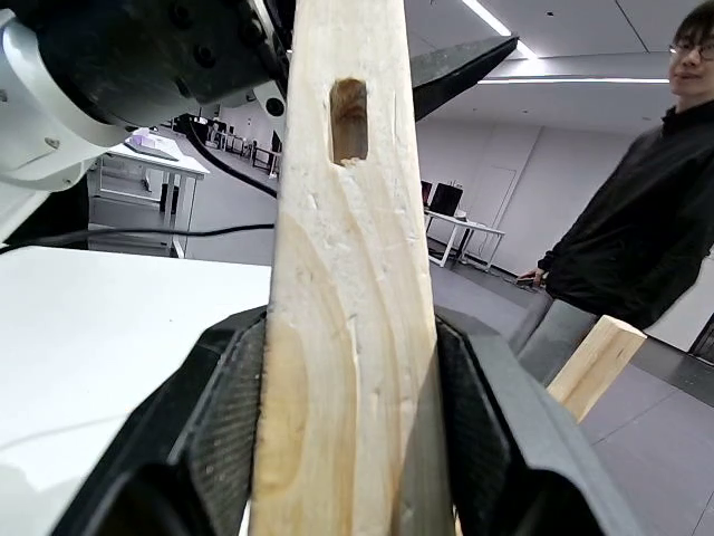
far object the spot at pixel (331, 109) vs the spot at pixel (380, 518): The spot at pixel (331, 109)
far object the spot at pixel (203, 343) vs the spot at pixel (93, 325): The spot at pixel (93, 325)
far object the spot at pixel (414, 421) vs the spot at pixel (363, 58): The spot at pixel (363, 58)
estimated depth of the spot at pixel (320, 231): 83 millimeters
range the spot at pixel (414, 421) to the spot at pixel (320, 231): 48 millimeters
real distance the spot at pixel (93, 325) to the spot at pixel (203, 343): 468 millimeters
